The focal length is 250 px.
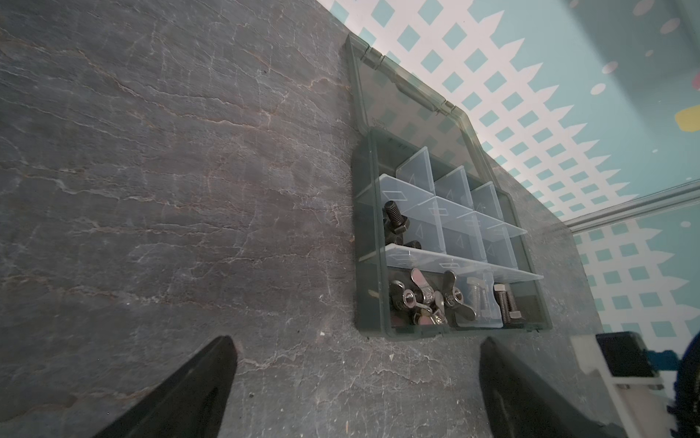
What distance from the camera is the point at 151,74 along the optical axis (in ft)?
0.666

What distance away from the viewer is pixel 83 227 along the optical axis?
0.152 m

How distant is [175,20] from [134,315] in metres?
0.245

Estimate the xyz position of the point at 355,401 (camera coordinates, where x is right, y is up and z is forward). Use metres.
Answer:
(0.005, -0.140, 0.207)

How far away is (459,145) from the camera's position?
0.475m

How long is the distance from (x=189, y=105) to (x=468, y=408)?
0.393 metres

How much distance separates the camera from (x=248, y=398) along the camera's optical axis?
0.555ft

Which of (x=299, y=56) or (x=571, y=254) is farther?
(x=571, y=254)

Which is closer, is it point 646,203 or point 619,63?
point 619,63

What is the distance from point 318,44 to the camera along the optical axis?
0.340 m

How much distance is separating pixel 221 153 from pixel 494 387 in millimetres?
231

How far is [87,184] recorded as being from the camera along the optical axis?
0.159m

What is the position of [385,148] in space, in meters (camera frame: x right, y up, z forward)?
(0.043, 0.080, 0.293)

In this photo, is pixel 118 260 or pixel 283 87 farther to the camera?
pixel 283 87

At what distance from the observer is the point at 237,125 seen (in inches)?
9.08

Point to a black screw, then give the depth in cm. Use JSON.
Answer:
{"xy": [395, 220], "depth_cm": 27.5}

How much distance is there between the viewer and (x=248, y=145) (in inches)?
9.07

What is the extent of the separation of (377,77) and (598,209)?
0.749 metres
